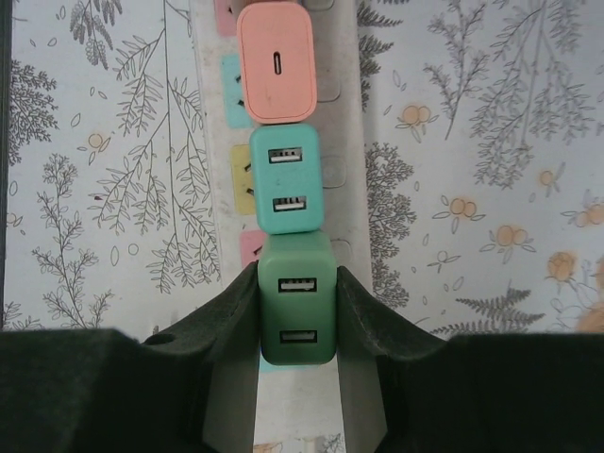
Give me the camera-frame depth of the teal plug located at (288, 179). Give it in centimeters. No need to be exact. 14 cm.
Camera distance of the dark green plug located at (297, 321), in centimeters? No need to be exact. 12 cm.
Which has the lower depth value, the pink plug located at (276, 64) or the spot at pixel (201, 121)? The pink plug located at (276, 64).
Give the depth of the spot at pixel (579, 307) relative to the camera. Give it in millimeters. 240 mm.
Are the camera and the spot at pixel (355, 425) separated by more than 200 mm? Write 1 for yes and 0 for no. 0
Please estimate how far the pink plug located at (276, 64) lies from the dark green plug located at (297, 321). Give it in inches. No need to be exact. 4 in.
